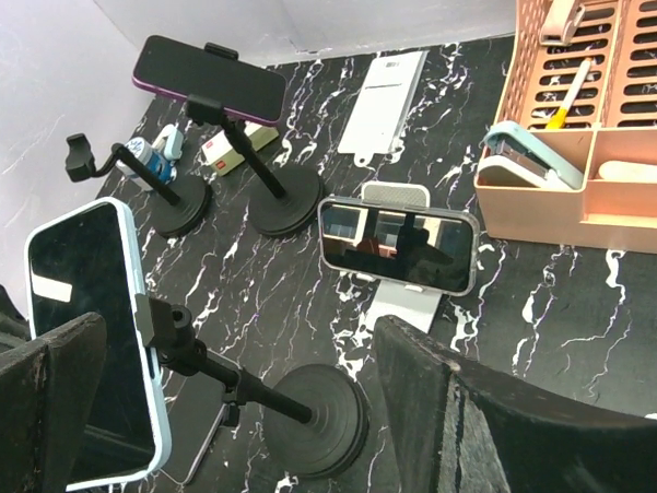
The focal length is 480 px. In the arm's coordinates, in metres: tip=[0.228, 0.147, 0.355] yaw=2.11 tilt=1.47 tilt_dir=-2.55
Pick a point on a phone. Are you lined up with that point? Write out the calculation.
Phone: at (178, 71)
Going straight down, the gripper lands at: (456, 477)
Offset right in the image ≈ -0.129 m
Offset up in the image ≈ 0.341 m
Image right, in the arm's axes = (cos(yaw), sin(yaw)) = (cos(2.11), sin(2.11)) = (-0.513, 0.858)
Image up, in the arm's axes = (-sin(yaw), cos(yaw)) = (-0.858, -0.513)
Move = offset right × image right + offset up × image up = -0.129 × (-0.513, 0.858) + 0.341 × (-0.858, -0.513) = (-0.226, -0.286) m
Goal = tip + move = (0.228, 0.147) + (-0.226, -0.286) = (0.002, -0.139) m
Length of the move = √((-0.226)² + (-0.286)²) = 0.365 m
Lined up (within 0.02 m)? 0.365 ≥ 0.02, so no
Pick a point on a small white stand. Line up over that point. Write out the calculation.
Small white stand: at (405, 301)
Going straight down, the gripper lands at: (456, 477)
Offset right in the image ≈ -0.010 m
Offset up in the image ≈ 0.169 m
Image right, in the arm's axes = (cos(yaw), sin(yaw)) = (cos(2.11), sin(2.11)) = (-0.513, 0.858)
Image up, in the arm's axes = (-sin(yaw), cos(yaw)) = (-0.858, -0.513)
Move = offset right × image right + offset up × image up = -0.010 × (-0.513, 0.858) + 0.169 × (-0.858, -0.513) = (-0.140, -0.095) m
Goal = tip + move = (0.228, 0.147) + (-0.140, -0.095) = (0.088, 0.052) m
Length of the move = √((-0.140)² + (-0.095)²) = 0.169 m
Lined up before moving (within 0.02 m)? 0.169 ≥ 0.02, so no
